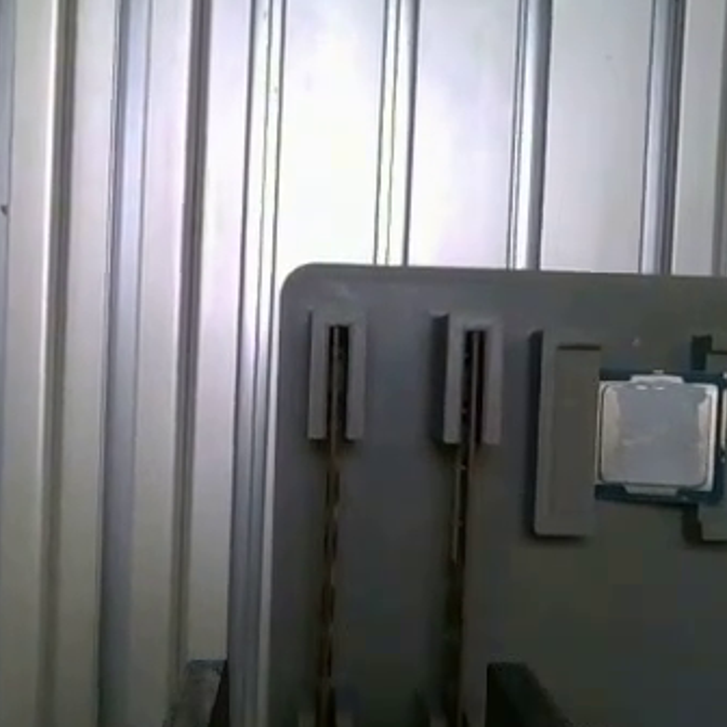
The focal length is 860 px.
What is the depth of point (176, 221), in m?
0.25
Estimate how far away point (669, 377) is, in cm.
23.6
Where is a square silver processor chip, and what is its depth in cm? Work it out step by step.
Location: (658, 420)
Edge pixels: (598, 437), (721, 437)
Apparent size = 721 - 598 = 123 px
True size ~ 3.3 cm
Depth = focal length * true size / apparent size = 860 * 3.3 / 123 = 23.1 cm
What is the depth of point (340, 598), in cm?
24.9
